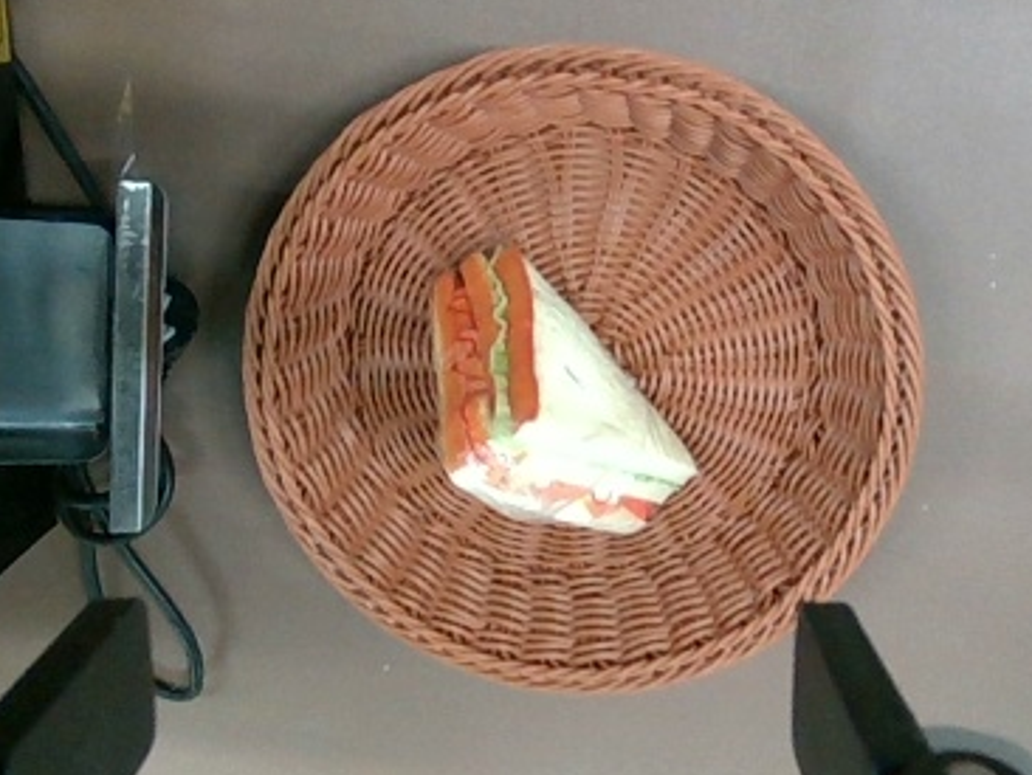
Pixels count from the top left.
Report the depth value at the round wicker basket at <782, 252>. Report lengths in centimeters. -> 49.6 centimeters
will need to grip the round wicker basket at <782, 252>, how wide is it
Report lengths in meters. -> 0.290 meters
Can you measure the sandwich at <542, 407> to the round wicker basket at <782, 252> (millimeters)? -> 156 millimeters
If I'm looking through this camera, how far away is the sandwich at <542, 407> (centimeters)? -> 39.8 centimeters
